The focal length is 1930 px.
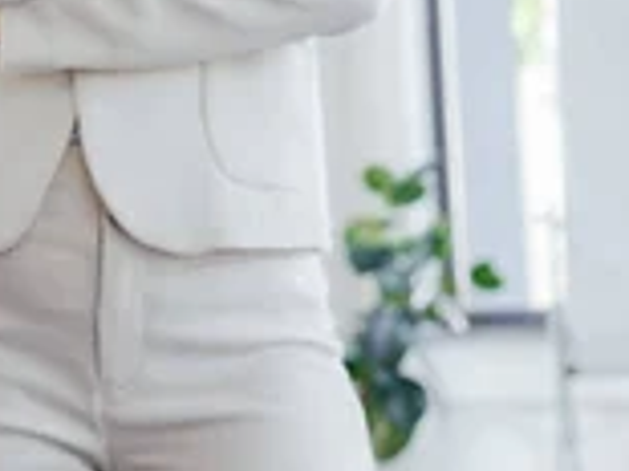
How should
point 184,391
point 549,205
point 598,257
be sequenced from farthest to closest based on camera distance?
point 549,205 → point 598,257 → point 184,391

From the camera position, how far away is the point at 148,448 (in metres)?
1.39

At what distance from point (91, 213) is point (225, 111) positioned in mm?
145

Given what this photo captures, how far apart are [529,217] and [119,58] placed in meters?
2.68

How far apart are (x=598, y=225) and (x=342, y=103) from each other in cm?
126

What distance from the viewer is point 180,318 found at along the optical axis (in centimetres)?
138

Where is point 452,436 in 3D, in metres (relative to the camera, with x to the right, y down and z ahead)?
(0.27, 0.40, 4.00)

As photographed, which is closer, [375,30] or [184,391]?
[184,391]

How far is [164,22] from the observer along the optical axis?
4.82ft

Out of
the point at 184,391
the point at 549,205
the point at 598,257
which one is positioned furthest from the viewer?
the point at 549,205

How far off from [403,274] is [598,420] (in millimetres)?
433

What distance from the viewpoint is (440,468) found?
158 inches

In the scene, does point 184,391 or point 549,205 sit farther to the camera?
point 549,205

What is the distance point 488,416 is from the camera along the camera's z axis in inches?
154

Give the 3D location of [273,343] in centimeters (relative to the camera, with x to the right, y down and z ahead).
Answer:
(-3, 8, 140)

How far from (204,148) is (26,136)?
13 centimetres

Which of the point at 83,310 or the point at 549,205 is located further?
the point at 549,205

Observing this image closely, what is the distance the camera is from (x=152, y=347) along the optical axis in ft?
4.49

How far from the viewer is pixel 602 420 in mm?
3556

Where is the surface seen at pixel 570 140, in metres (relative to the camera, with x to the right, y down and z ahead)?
(0.39, -0.15, 3.08)

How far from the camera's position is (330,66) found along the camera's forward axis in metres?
4.23

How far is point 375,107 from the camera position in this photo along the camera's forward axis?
4148mm

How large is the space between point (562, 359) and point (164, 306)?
5.70ft
